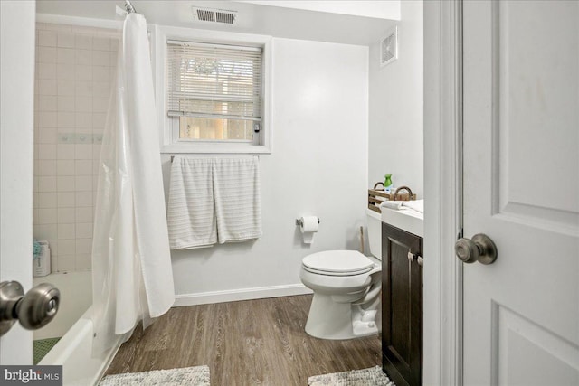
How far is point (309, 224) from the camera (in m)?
2.482
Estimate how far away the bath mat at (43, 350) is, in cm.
167.2
